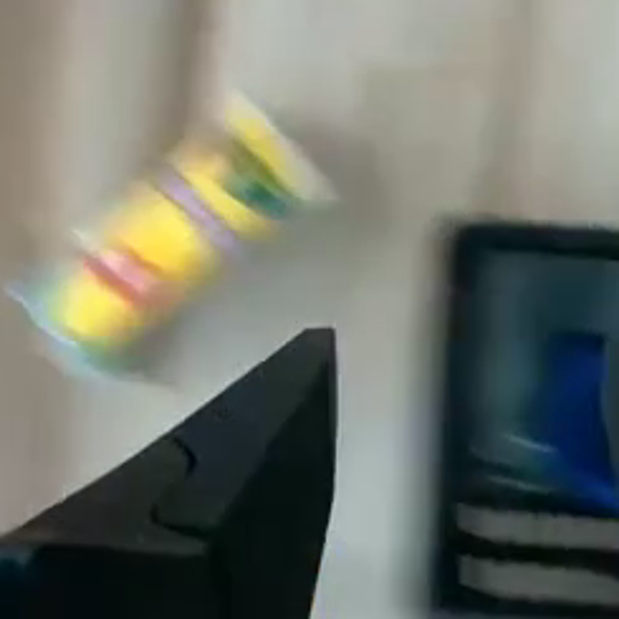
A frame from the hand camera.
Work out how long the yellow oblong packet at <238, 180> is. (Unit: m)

0.096 m.

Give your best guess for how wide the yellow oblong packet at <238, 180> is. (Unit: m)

0.033 m.

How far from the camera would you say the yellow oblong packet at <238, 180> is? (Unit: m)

0.238 m.

